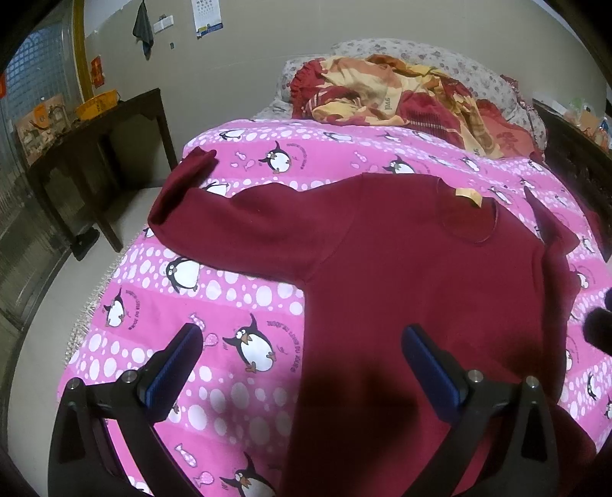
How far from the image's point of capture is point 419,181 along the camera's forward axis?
295 millimetres

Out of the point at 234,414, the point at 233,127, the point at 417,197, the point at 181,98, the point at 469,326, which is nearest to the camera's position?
the point at 234,414

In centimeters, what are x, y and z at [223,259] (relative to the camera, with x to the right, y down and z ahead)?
(-9.2, 0.4, 26.5)

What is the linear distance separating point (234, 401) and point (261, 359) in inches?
1.89

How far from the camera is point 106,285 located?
0.246 m

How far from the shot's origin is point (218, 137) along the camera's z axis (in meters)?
0.373

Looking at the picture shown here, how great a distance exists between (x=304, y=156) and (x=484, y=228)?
289mm

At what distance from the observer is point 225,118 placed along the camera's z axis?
1.260 meters

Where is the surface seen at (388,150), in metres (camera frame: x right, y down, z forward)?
(0.142, -0.174, 0.340)

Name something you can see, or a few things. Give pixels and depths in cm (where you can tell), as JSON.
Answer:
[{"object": "dark red long-sleeved sweater", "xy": [413, 275], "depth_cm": 23.4}, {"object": "flowered pillow", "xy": [451, 65]}, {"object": "dark wooden table", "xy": [78, 172]}, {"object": "pink penguin blanket", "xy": [245, 306], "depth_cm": 23.9}]

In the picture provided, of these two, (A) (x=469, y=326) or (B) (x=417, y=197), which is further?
(B) (x=417, y=197)

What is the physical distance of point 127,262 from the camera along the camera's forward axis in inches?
10.69

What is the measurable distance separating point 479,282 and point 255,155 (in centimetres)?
37.0

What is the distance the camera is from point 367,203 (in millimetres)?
302

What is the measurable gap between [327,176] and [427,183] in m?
0.148

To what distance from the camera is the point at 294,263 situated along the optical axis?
0.833 feet

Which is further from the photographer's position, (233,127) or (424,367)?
(233,127)

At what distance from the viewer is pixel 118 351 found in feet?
0.592
